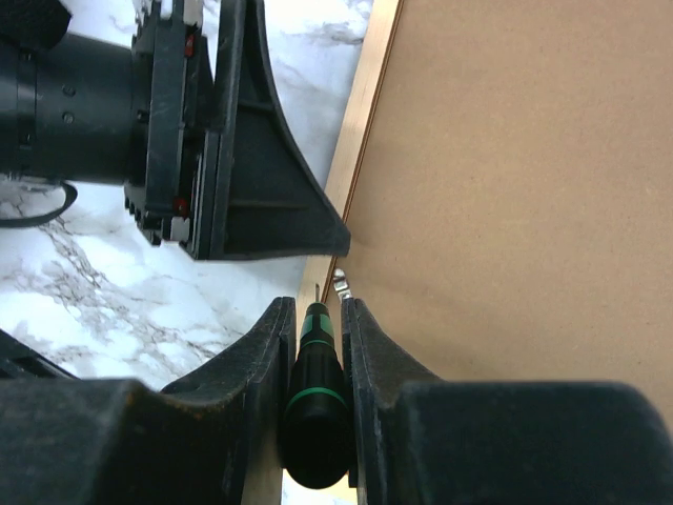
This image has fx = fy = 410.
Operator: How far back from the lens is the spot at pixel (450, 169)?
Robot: 23.7 cm.
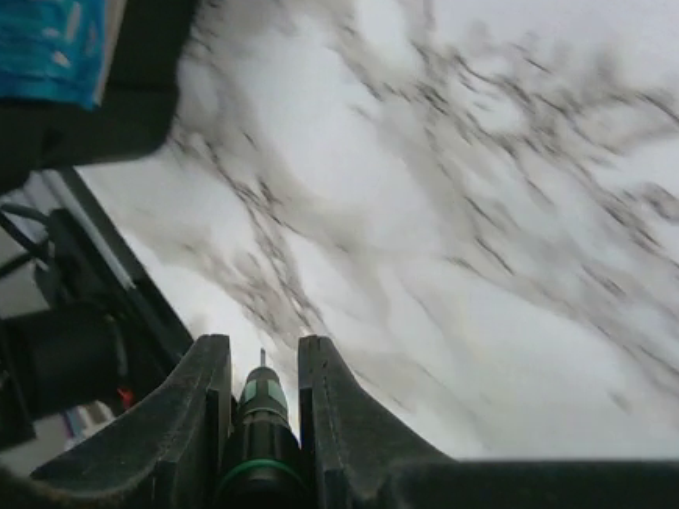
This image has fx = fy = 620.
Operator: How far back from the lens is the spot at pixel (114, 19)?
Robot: 21.7 cm.
